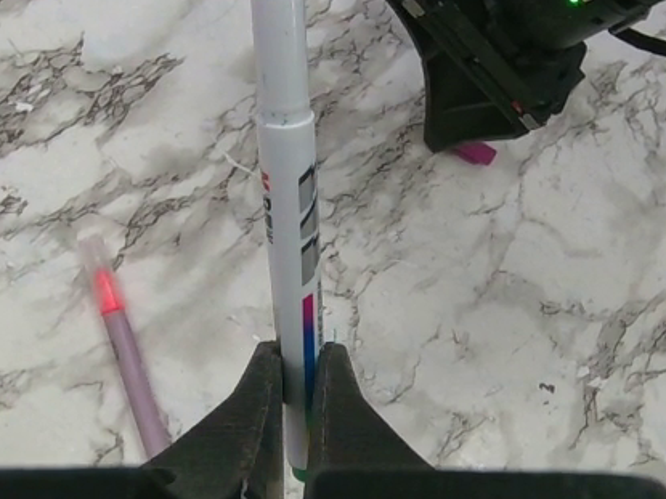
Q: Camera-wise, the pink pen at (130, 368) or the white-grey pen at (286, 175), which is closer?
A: the white-grey pen
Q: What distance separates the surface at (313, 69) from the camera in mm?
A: 394 mm
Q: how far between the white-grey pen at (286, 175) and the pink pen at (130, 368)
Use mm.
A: 227 mm
